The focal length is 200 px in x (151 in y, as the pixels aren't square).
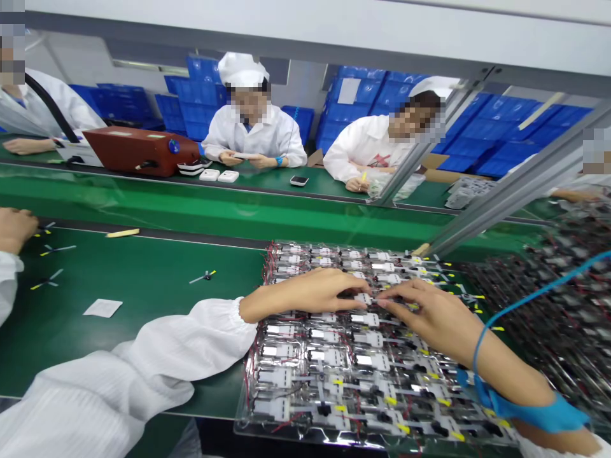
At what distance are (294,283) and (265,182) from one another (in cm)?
79.0

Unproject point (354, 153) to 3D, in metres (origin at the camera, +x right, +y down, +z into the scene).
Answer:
(0.232, -0.489, 1.022)

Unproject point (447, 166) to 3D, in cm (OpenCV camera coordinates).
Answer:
(242.7, -142.5, 381.1)

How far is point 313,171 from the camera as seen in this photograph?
1059 millimetres

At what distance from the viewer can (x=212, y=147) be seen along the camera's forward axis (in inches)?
36.69

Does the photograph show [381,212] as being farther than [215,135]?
No

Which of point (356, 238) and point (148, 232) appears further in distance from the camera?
point (356, 238)

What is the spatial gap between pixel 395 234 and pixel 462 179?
52.1 cm

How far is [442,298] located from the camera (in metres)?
0.247

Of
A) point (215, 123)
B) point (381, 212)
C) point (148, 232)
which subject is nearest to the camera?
point (148, 232)

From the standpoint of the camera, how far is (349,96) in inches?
97.44

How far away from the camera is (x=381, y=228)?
861mm

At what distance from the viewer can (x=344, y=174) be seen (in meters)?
0.891

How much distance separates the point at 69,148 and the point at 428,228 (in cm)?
137.9

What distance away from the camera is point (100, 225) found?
438mm

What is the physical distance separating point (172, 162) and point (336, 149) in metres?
0.712

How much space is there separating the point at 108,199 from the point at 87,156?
1.098 ft

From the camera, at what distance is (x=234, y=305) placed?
0.243 m

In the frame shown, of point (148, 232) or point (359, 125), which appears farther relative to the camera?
point (359, 125)

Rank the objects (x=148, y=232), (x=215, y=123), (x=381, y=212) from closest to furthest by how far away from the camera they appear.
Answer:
(x=148, y=232) < (x=381, y=212) < (x=215, y=123)

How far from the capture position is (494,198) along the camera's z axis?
0.382 meters

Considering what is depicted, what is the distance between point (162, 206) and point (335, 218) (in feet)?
2.747

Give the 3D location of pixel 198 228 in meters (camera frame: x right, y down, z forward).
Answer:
(-0.596, -0.002, 1.050)
